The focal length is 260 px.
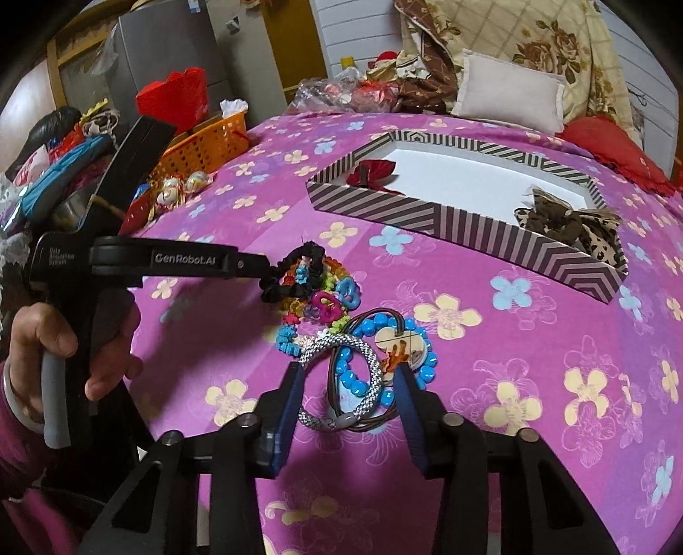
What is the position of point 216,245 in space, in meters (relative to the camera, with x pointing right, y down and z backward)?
(-0.070, -0.032, -0.130)

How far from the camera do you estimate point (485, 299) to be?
173 millimetres

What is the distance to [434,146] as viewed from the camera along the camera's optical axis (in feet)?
1.141

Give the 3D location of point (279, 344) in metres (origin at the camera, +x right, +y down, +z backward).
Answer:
(-0.043, 0.028, -0.173)

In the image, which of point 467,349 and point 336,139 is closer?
point 467,349

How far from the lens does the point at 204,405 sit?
157 millimetres

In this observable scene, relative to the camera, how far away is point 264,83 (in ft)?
3.850

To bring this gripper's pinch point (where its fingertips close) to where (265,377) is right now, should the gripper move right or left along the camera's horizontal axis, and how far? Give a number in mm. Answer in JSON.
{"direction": "left", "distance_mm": 53}

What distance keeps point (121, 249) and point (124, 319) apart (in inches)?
2.66

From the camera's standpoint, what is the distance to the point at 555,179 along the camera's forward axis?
0.256 m

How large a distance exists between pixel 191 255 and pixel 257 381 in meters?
0.092

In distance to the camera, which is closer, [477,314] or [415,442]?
[415,442]

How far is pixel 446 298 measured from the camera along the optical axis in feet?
0.593

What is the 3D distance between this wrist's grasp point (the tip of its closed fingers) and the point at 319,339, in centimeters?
3.9

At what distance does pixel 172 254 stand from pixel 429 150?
15.72 inches

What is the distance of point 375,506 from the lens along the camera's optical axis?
0.104 m

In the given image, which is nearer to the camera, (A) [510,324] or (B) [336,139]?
(A) [510,324]

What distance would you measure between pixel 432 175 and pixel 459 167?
0.053 meters

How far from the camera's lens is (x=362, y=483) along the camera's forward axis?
0.374ft

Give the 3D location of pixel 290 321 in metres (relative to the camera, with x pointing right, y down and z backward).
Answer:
(-0.039, 0.013, -0.188)

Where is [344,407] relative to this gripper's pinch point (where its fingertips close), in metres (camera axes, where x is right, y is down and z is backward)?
(-0.001, 0.024, -0.015)

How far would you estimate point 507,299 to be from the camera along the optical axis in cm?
16.9

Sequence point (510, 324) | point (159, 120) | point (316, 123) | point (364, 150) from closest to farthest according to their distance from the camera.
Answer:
1. point (159, 120)
2. point (510, 324)
3. point (364, 150)
4. point (316, 123)

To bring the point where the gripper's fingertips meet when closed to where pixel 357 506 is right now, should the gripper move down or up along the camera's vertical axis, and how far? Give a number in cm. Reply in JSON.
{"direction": "down", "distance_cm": 6.8}

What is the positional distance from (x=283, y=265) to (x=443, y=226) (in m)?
0.142

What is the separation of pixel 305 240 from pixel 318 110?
32.99 inches

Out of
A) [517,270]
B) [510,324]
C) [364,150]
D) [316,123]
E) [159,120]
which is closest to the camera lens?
[159,120]
